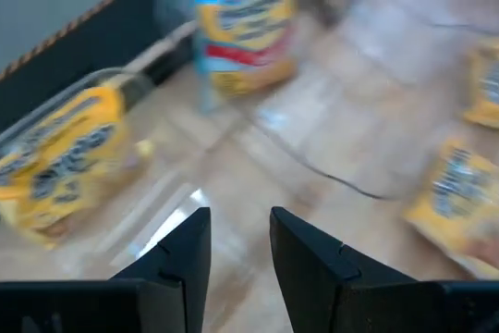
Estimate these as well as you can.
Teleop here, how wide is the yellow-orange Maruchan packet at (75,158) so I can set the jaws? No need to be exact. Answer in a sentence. For the yellow-orange Maruchan packet at (75,158), the width is 0.12 m.
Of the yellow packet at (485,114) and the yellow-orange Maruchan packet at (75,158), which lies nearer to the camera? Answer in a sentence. Of the two, the yellow packet at (485,114) and the yellow-orange Maruchan packet at (75,158), the one nearest the camera is the yellow-orange Maruchan packet.
